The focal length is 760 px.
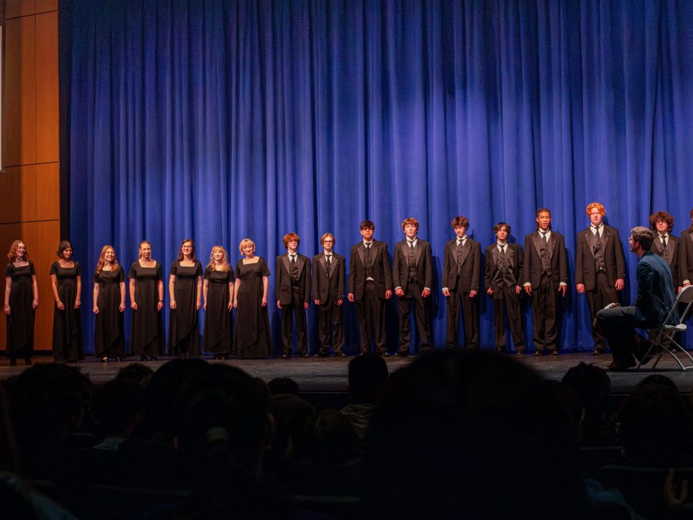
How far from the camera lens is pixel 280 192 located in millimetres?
11291

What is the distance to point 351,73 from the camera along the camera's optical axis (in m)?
11.1

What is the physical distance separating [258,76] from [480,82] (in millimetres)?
3323

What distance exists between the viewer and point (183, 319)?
1037cm

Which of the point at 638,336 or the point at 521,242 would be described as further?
the point at 521,242

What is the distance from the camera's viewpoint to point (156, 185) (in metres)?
11.8

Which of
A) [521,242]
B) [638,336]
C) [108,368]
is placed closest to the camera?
[638,336]

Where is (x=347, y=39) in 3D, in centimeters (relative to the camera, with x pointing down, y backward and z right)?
(-323, -1110, 1)

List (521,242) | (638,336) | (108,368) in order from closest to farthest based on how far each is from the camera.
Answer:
(638,336), (108,368), (521,242)

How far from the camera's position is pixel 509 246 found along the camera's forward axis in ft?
32.3

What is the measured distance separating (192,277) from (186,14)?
14.0ft

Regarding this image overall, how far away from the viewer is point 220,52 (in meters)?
11.6

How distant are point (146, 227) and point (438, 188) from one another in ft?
15.1

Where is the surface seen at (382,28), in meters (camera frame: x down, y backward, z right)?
(-3.36, -10.99, 0.53)

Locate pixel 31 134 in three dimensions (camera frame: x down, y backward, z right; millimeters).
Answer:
(-2030, -12210, -5088)

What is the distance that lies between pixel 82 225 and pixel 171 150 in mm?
1888

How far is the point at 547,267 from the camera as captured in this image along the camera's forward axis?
9.65 metres

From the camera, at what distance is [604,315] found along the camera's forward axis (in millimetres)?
6698

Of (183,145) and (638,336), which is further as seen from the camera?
(183,145)

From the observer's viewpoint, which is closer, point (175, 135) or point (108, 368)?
point (108, 368)

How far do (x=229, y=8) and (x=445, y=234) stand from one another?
4813mm

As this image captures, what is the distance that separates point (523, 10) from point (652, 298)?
5.53 metres

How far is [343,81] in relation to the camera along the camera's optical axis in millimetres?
11102
